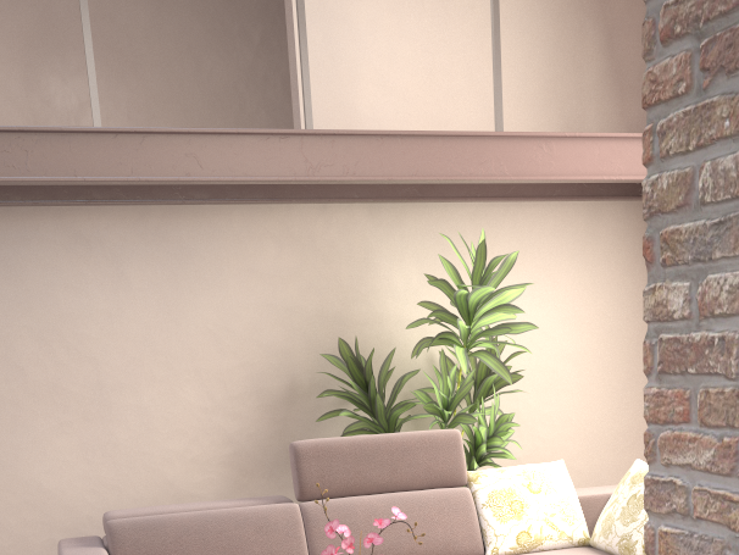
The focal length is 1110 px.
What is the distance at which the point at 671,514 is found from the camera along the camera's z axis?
1728 mm

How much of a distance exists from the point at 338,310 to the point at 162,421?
105cm

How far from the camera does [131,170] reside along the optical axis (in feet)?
16.1

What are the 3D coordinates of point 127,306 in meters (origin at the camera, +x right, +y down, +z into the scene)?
(-1.15, 0.15, 5.54)

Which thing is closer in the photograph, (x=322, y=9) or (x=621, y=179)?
(x=621, y=179)

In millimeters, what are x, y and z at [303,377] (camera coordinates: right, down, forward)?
(-340, 495, 5746)

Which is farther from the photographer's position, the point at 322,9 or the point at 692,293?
the point at 322,9

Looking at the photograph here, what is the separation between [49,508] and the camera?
5359mm

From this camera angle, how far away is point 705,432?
164cm

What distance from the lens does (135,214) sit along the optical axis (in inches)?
220

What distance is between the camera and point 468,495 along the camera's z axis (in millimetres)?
4891

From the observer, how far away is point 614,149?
5505 mm

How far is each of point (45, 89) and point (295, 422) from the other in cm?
283

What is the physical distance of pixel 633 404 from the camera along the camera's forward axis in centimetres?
624

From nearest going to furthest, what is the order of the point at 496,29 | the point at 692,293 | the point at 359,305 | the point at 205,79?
the point at 692,293, the point at 496,29, the point at 359,305, the point at 205,79

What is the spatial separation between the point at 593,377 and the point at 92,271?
268cm

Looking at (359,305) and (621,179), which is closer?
(621,179)

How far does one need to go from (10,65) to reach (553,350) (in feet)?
11.9

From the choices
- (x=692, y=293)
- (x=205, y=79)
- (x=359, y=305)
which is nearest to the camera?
(x=692, y=293)

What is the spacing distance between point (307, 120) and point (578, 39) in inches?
76.5

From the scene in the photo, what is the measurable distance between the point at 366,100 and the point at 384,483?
82.5 inches

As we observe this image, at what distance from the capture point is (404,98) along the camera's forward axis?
610cm

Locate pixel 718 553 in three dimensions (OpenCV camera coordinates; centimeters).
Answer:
(52, 39, 159)
